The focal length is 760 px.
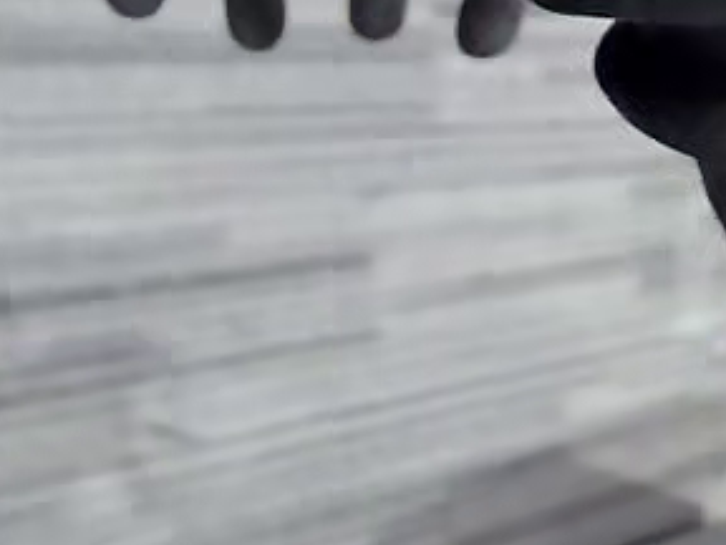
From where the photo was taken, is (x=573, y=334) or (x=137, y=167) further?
(x=573, y=334)

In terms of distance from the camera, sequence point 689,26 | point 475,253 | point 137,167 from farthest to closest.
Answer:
point 475,253 > point 137,167 > point 689,26

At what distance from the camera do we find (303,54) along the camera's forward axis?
66.0cm

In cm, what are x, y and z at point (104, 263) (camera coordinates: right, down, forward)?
(-20.7, -0.8, 61.4)

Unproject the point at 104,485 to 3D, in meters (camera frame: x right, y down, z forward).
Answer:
(-0.208, 0.169, 0.643)

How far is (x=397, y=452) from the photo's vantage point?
0.769 m

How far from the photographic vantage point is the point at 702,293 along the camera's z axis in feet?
3.083

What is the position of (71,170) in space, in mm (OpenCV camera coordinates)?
(-228, -80, 591)

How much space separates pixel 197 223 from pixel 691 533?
577 mm

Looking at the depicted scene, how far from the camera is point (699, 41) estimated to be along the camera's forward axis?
0.231 feet

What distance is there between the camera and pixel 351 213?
2.321ft

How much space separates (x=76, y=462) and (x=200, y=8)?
14.91 inches

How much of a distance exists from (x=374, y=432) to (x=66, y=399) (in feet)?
0.932

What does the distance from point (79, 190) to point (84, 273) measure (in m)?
0.066

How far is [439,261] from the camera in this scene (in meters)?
0.760

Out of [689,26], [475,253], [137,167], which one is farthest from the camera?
[475,253]

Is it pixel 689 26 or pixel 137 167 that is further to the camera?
pixel 137 167

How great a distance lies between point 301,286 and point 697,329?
1.716ft

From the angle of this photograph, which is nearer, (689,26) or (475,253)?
(689,26)

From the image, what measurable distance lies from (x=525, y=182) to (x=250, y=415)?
0.359m

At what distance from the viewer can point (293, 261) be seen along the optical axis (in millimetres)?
689

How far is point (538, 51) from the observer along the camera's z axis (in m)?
0.776

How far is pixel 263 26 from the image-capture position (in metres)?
0.200
